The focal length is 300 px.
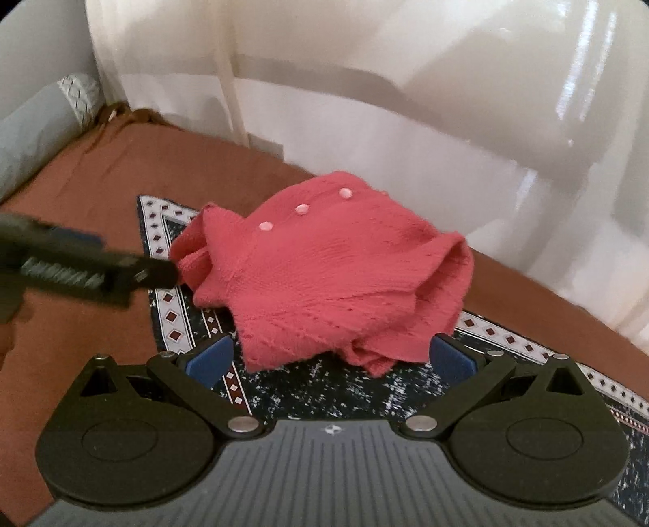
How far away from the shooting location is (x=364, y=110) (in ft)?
1.002

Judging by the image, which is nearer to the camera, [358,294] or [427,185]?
[358,294]

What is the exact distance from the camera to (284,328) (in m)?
0.177

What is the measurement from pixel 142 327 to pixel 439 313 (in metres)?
0.248

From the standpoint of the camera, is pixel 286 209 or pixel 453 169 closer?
pixel 286 209

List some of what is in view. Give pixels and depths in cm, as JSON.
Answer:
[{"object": "patterned cloth", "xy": [325, 385], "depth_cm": 21.1}]

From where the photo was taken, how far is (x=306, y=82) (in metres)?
0.315

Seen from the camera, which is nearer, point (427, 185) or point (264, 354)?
point (264, 354)

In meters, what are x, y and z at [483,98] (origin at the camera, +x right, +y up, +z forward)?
(0.140, 0.157, 0.225)

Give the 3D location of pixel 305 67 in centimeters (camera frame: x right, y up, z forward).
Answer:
(-3.3, 23.5, 30.1)

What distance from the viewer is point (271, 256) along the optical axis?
0.213m

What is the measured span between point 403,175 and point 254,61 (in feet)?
0.815

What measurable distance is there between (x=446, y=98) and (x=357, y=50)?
0.349 ft

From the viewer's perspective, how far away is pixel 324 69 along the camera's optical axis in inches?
11.49

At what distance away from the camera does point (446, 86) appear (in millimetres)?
238

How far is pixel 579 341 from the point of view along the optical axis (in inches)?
10.03

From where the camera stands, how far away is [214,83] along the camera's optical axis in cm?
37.8

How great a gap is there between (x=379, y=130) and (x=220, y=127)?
0.283m
